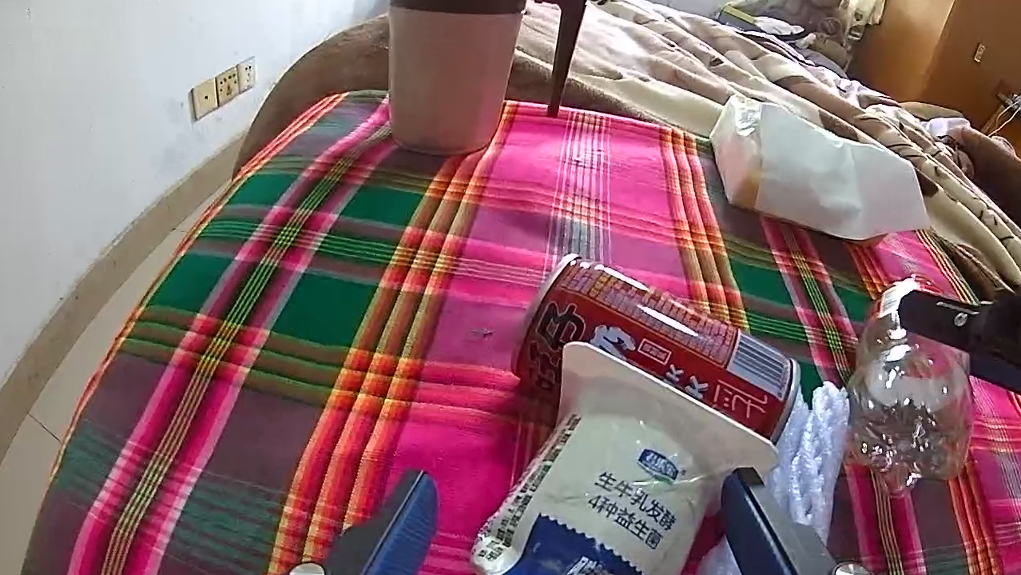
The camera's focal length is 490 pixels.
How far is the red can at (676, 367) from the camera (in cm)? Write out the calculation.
Real size ≈ 8.3 cm
Opposite edges: (528, 318), (790, 406)
Size in pixels = √((790 − 528)² + (406 − 318)²) = 276 px
Depth = focal length × real size ÷ size in pixels = 490 × 8.3 ÷ 276 = 14.7 cm
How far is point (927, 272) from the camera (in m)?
0.328
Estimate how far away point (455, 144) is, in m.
0.275
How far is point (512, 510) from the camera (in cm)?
10.5
